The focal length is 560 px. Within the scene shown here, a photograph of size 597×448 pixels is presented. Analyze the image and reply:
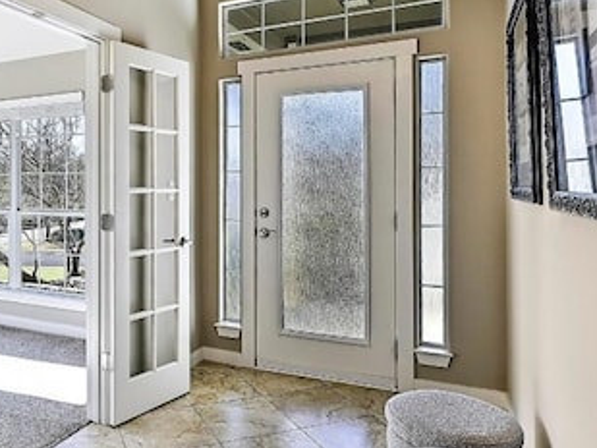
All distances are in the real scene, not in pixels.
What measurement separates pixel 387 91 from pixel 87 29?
6.05 feet

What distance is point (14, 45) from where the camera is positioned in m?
4.50

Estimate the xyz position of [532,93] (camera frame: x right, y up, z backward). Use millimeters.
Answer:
(718, 422, -1925)

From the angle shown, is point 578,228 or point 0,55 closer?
point 578,228

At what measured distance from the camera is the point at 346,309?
375 cm

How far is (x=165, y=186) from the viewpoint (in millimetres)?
3301

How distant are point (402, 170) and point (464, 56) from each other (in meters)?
0.74

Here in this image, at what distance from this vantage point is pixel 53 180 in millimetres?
5081

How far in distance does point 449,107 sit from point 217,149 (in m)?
1.53

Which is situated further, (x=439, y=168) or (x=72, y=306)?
(x=72, y=306)

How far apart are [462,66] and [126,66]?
1.94 metres

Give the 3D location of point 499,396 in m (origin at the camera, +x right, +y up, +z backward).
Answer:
(1.08, -0.96, -3.51)

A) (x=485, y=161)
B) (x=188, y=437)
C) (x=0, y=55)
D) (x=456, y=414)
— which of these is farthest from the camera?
(x=0, y=55)

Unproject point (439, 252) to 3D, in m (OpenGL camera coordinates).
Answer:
(0.80, -0.15, -3.58)

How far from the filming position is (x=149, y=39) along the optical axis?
3.23 meters

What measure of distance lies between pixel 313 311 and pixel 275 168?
98cm

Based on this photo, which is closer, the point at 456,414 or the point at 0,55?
the point at 456,414

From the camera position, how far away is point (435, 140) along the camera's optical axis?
3.54m

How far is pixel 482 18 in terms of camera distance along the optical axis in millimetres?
3365

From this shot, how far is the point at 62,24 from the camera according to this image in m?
2.48

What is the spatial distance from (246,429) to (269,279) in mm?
1095

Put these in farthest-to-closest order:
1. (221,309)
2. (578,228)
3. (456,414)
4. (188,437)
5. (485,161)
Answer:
1. (221,309)
2. (485,161)
3. (188,437)
4. (456,414)
5. (578,228)

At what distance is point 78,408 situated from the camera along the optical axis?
10.3 feet
